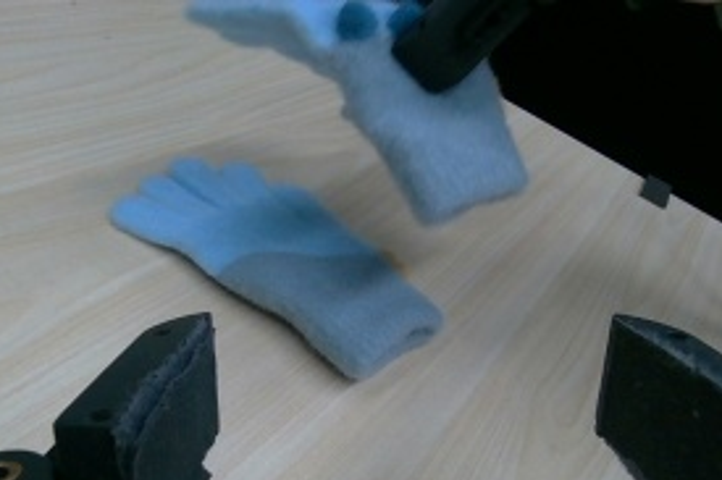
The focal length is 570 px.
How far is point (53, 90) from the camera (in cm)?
27.7
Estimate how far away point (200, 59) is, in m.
0.351
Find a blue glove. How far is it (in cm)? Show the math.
Pixel: (250, 226)
Opposite edges: (160, 175), (420, 344)
Apparent size = √((420 - 160)² + (344 - 175)²) = 310 px
Actual size ≈ 13.3 cm
Distance from the camera = focal length · actual size / apparent size = 570 · 13.3 / 310 = 24.5 cm
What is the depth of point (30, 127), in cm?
25.0
